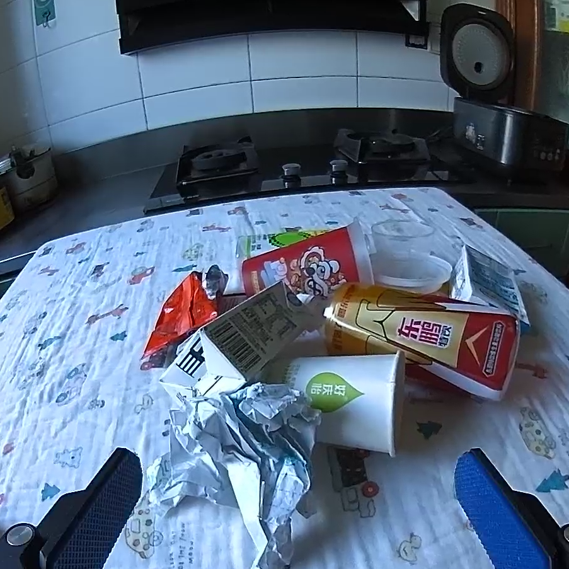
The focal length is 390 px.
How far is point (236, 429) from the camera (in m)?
0.196
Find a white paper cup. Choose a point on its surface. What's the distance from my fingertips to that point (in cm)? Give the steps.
Where the fingertips would meet: pixel (298, 444), depth ~ 13.1 cm
White paper cup: pixel (356, 394), depth ~ 21.6 cm
Forward = object depth - fingertip depth = 21.6 - 13.1 = 8.5 cm
Right of the fingertips ~ 3.3 cm
Down from the fingertips ~ -0.5 cm
Straight-line distance = sqrt(forward**2 + right**2 + down**2) = sqrt(8.5**2 + 3.3**2 + (-0.5)**2) = 9.1 cm
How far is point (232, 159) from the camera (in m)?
0.840
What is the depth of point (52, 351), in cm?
36.1
